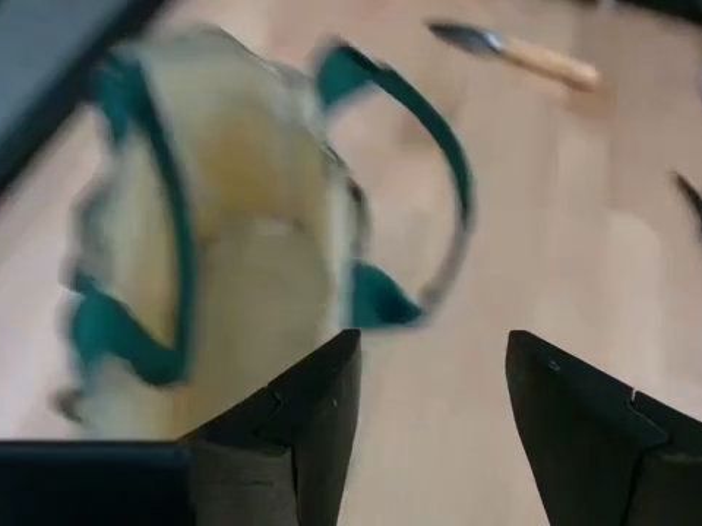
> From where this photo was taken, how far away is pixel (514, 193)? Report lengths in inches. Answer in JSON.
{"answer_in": 14.8}
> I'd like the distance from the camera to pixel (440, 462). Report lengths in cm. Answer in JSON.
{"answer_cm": 27.7}
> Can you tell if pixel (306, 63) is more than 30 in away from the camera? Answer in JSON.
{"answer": false}
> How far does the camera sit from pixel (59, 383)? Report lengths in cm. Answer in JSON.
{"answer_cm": 28.8}
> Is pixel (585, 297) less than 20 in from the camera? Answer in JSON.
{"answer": true}
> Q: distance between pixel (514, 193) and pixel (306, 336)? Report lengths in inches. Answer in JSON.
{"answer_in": 8.0}
